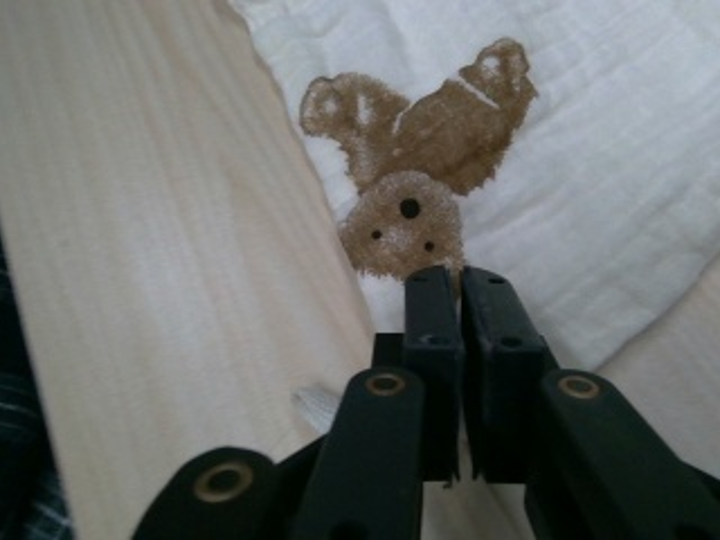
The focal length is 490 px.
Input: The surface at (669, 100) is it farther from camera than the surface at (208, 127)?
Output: No
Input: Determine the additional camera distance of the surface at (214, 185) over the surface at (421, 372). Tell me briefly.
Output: That's about 70 mm.
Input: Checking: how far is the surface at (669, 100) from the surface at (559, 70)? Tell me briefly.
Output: The distance is about 30 mm.
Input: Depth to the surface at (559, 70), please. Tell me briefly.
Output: About 132 mm from the camera.
